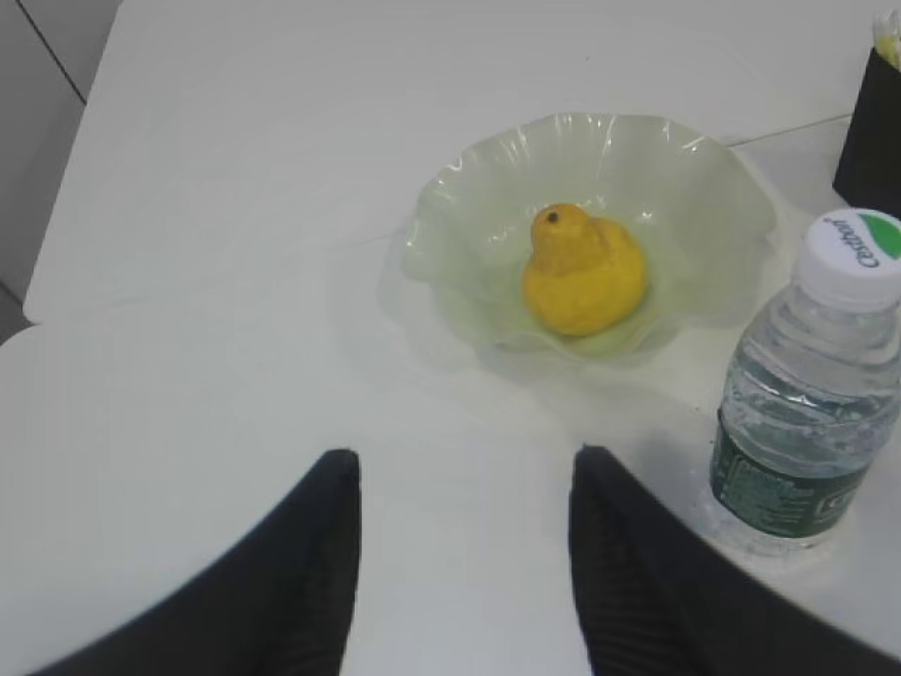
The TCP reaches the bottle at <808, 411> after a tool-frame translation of 4.9 inches right, 1.9 inches down and 4.8 inches forward.
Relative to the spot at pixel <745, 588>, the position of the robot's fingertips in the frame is higher.
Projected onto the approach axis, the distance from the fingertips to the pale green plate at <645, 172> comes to 15.1 inches.
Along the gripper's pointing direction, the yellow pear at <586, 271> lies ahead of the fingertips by 10.7 inches.
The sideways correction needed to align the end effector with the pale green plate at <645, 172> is 5.1 inches right.
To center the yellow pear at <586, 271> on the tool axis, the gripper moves 2.8 inches right and 1.7 inches down.
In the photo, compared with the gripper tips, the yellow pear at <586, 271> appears higher.
